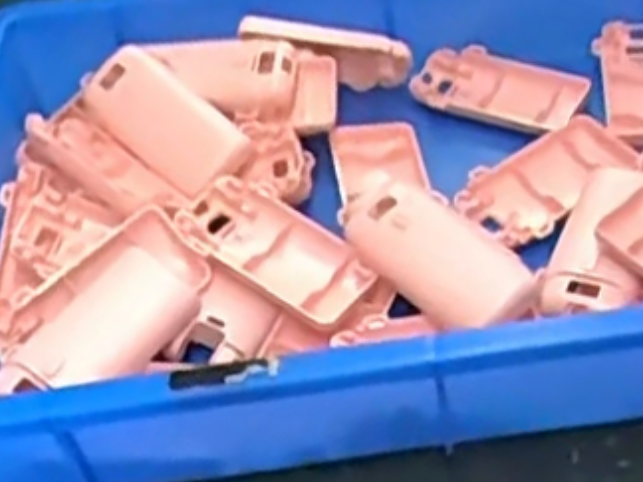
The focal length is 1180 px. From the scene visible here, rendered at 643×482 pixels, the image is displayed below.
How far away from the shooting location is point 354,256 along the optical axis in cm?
55.5

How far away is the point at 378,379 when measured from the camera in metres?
0.448

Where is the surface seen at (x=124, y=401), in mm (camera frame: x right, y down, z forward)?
(-74, 60, 456)

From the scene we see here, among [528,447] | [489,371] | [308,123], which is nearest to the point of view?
[489,371]

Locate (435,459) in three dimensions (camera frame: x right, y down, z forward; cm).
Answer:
(4.9, 9.2, 50.2)

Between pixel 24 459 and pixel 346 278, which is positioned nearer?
pixel 24 459

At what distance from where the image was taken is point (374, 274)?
547 mm

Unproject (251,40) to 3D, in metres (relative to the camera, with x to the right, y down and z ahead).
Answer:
(-0.037, -0.106, 0.629)

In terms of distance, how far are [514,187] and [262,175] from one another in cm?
12.9

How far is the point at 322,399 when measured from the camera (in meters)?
0.459

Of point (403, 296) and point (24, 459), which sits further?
point (403, 296)

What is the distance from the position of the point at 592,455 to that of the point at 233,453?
0.490 ft

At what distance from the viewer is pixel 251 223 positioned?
578mm

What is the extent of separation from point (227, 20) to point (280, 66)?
0.043 metres

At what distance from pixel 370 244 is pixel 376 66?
0.150 m

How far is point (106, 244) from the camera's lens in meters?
0.553

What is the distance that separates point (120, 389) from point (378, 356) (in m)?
0.098

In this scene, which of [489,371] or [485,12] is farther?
[485,12]

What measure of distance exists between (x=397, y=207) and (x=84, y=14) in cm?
22.0

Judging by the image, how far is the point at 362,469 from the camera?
1.658 feet

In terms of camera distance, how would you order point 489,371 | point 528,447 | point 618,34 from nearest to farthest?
1. point 489,371
2. point 528,447
3. point 618,34

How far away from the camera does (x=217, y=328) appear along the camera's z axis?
544mm

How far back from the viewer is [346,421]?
1.559 feet
